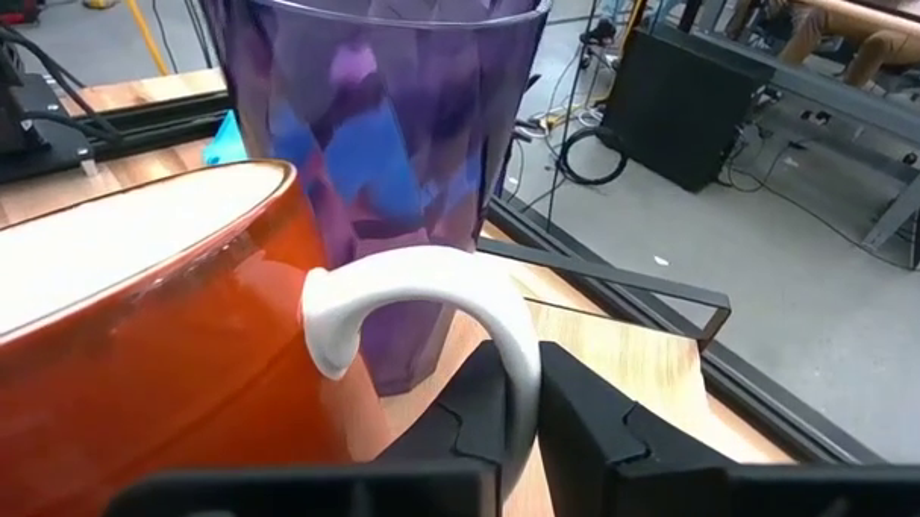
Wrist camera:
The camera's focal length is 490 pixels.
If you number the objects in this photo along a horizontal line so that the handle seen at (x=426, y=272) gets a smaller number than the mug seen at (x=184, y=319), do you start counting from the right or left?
Right
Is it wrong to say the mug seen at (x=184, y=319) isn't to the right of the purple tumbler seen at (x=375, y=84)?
No
